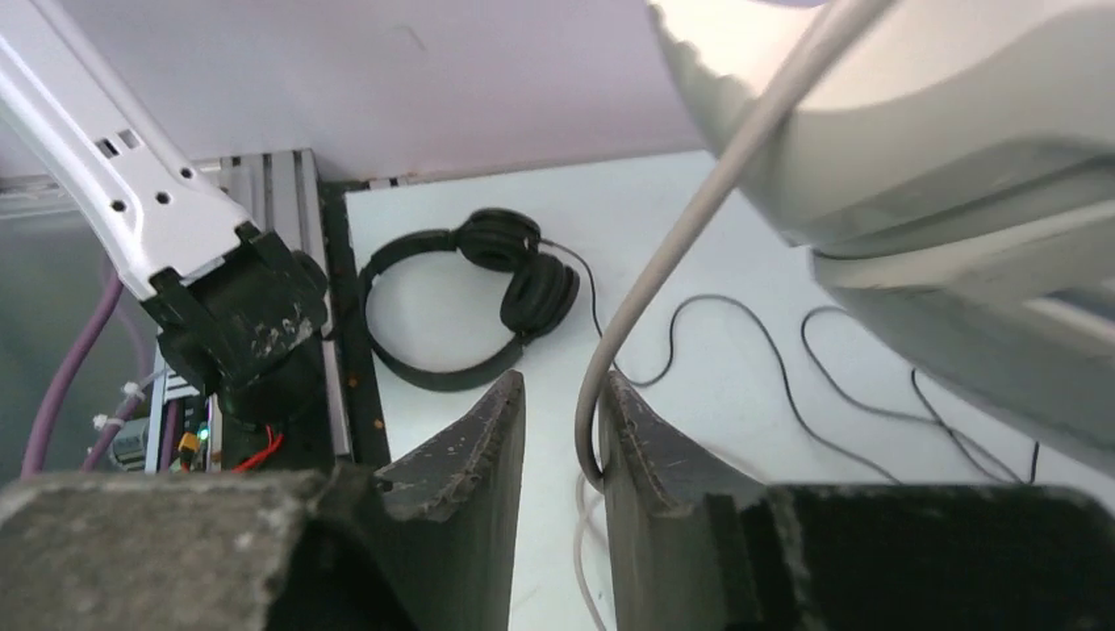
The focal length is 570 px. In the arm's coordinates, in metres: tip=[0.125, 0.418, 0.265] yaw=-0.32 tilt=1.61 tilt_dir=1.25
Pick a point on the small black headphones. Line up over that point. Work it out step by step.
Small black headphones: at (497, 239)
Going straight down, the gripper lands at: (527, 626)
Error right in the image: about -0.038 m
Error up in the image: about 0.273 m
Image right, in the arm's axes = (cos(yaw), sin(yaw)) = (cos(-0.32), sin(-0.32)) = (0.949, -0.315)
Image up, in the arm's axes = (-sin(yaw), cos(yaw)) = (0.315, 0.949)
Move = error right * image right + error up * image up = -0.038 * (0.949, -0.315) + 0.273 * (0.315, 0.949) = (0.050, 0.271) m
Target = tip + move = (0.125, 0.418) + (0.050, 0.271) = (0.175, 0.689) m
Distance to move = sqrt(0.050^2 + 0.271^2) = 0.276 m
Already lined up (within 0.02 m)? 0.276 >= 0.02, so no
